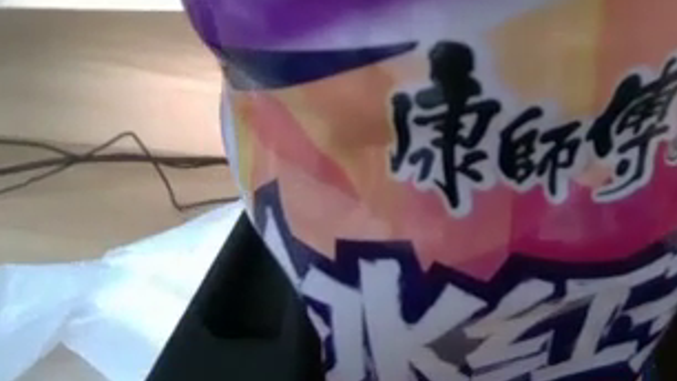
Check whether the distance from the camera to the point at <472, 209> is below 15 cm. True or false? True.
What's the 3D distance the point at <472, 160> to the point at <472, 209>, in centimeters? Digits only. 0.5
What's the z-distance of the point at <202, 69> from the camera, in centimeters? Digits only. 65.6
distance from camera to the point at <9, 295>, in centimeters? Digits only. 39.3
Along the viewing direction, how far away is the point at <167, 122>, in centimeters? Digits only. 69.7
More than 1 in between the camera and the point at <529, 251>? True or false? True.
